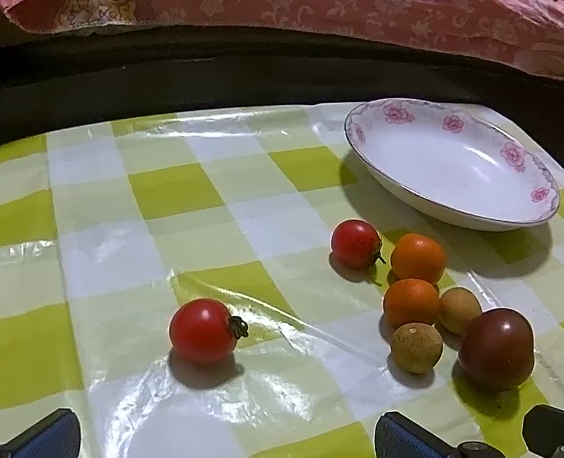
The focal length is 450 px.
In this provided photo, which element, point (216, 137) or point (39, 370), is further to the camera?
point (216, 137)

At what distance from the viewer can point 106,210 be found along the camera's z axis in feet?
0.92

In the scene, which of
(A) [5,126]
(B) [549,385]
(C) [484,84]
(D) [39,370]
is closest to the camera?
(D) [39,370]

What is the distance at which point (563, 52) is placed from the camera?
1.613ft

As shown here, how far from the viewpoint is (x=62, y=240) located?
252 mm

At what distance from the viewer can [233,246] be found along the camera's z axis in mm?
269

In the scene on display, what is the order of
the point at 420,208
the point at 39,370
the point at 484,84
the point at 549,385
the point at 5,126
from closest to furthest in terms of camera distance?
the point at 39,370 → the point at 549,385 → the point at 420,208 → the point at 5,126 → the point at 484,84

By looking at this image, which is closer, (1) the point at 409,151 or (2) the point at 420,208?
(2) the point at 420,208

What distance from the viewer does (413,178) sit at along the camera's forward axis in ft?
1.14

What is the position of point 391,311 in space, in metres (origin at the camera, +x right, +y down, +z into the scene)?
(0.057, 0.041, 0.227)

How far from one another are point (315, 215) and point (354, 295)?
73mm

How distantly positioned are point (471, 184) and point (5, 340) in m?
0.35

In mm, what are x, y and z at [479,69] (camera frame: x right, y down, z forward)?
(235, -195, 476)

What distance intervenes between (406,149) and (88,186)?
0.26 metres

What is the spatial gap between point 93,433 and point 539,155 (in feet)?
1.57

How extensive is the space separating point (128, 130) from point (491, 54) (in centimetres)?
41.2

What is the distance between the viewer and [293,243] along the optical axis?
279 mm

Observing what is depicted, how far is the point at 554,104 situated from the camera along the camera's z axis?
1.750ft

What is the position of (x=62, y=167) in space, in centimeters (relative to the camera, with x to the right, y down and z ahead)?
(-16.3, -5.1, 31.2)

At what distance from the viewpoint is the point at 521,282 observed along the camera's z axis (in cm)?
27.9

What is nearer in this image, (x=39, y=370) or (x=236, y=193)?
(x=39, y=370)

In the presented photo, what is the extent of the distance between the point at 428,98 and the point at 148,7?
0.30m

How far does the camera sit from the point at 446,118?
0.41 m
